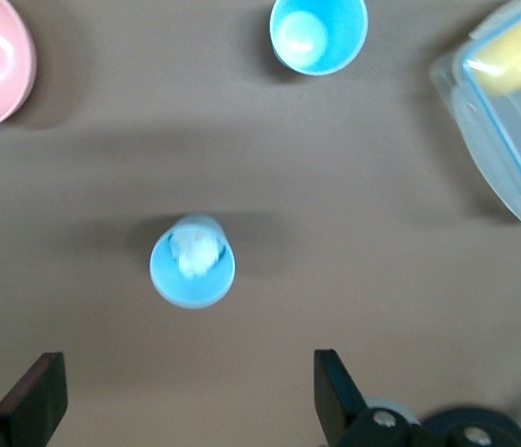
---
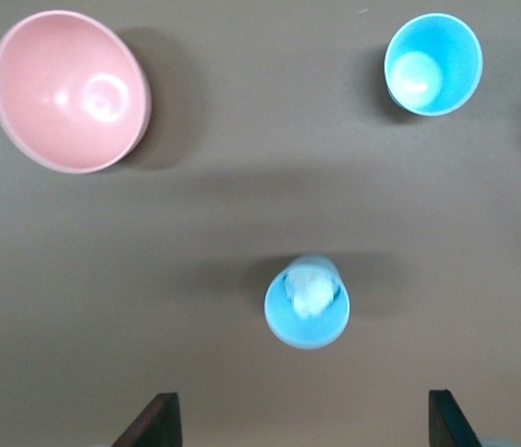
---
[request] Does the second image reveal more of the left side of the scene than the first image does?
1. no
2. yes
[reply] 2.
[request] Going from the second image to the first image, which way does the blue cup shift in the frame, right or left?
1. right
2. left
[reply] 2.
